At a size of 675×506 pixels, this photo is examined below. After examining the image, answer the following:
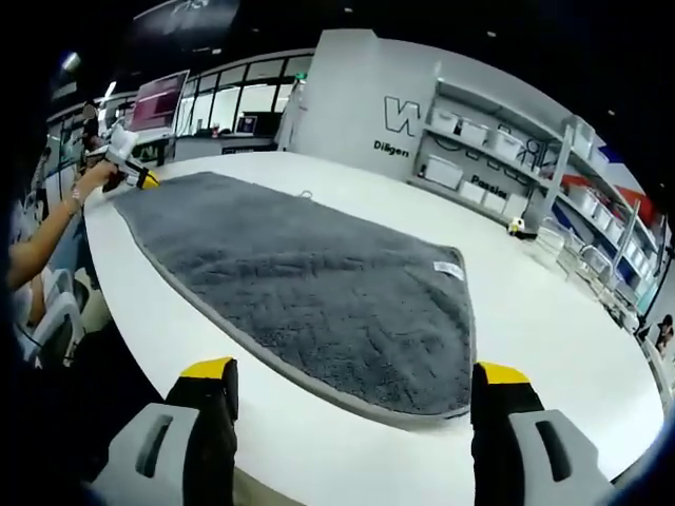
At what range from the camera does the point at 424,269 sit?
302mm

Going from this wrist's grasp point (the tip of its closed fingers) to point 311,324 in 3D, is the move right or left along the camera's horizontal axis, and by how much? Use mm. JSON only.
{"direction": "left", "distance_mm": 44}

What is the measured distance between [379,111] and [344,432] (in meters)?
3.02

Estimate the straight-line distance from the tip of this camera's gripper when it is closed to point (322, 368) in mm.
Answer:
44

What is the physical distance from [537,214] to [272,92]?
4.63 metres

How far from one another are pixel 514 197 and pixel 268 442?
2.63m

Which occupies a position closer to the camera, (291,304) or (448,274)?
(291,304)

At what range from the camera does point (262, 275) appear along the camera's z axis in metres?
0.22

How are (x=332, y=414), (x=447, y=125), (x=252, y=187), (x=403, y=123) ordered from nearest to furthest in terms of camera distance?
(x=332, y=414), (x=252, y=187), (x=447, y=125), (x=403, y=123)

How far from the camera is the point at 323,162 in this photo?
3.489 ft

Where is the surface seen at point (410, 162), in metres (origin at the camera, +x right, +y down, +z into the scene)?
(0.743, -1.248, 2.508)

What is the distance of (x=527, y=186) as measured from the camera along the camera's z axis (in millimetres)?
2013

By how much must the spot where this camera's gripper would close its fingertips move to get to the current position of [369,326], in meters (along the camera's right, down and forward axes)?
(0.005, 0.001, 0.066)

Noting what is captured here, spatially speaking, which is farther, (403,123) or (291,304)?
(403,123)

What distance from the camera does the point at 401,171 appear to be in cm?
259.7

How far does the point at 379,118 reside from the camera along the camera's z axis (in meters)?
2.38

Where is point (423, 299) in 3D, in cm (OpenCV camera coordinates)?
(8.2, 4.2, 24.2)

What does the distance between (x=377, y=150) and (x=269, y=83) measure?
9.006ft

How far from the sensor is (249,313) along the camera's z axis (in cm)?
17.3

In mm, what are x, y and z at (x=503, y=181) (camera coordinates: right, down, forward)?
(1871, -1001, 2141)

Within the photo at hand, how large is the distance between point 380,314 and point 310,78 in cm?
326.0

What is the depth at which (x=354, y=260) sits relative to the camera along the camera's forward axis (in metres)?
0.28

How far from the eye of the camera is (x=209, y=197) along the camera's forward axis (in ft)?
1.16

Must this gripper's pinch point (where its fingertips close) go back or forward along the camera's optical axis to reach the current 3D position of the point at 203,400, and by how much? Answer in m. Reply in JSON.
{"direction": "back", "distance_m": 0.064}

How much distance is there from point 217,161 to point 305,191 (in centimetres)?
50.3

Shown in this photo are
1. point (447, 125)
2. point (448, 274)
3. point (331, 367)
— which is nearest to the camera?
point (331, 367)
